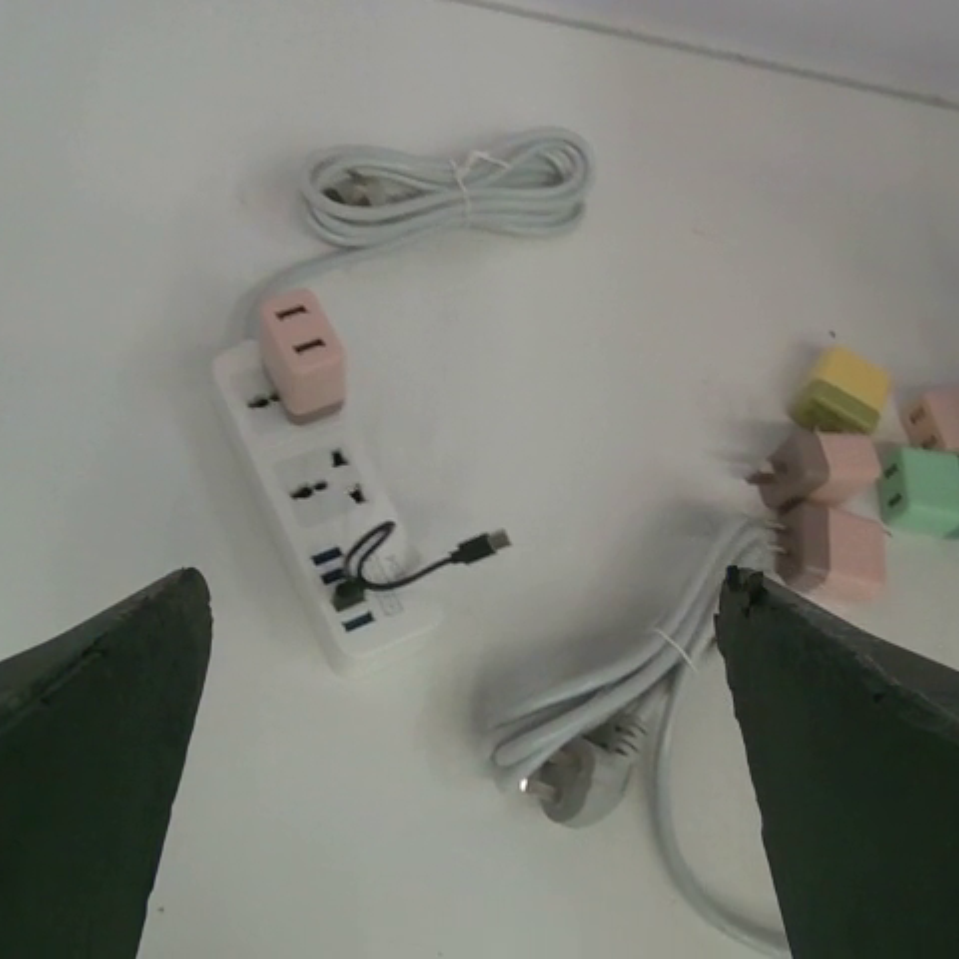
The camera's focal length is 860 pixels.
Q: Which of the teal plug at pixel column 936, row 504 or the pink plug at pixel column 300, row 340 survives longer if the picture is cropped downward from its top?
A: The teal plug.
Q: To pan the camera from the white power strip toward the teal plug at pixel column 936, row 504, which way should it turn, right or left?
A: Right.
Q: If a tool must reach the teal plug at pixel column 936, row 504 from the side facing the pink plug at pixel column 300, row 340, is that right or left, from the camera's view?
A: Left.
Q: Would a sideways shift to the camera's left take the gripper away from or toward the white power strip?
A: Toward.
